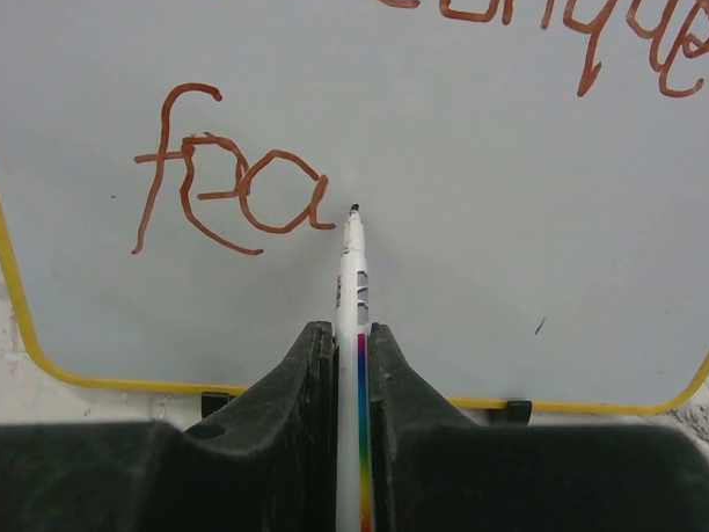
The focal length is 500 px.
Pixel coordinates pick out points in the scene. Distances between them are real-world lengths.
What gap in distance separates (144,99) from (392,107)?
9.1cm

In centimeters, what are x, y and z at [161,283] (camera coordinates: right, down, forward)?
(-8.5, 0.8, 22.6)

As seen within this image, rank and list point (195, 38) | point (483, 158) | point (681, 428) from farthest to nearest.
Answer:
point (681, 428) → point (483, 158) → point (195, 38)

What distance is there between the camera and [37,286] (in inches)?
8.88

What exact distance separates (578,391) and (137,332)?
23.1 cm

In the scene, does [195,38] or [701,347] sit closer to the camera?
[195,38]

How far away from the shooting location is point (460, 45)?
179 millimetres

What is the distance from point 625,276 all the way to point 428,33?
146 mm

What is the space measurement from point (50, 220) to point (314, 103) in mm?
119

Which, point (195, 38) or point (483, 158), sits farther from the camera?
point (483, 158)

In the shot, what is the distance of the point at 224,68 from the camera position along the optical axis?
0.181m

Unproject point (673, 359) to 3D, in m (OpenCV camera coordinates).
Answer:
(0.171, 0.050, 0.262)

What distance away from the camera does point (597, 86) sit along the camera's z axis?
187mm

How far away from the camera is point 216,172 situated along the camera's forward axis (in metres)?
0.201

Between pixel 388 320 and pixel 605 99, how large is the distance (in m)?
0.131

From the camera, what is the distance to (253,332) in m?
0.242

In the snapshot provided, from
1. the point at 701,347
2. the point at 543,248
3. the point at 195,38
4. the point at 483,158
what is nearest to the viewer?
the point at 195,38

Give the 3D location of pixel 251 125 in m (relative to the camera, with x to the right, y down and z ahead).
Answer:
(-0.038, -0.053, 0.192)

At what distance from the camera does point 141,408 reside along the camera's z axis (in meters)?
0.277

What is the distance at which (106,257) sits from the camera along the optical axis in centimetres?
21.9

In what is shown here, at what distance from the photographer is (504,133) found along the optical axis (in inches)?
7.71

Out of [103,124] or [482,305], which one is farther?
[482,305]

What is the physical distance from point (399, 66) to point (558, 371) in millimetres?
178
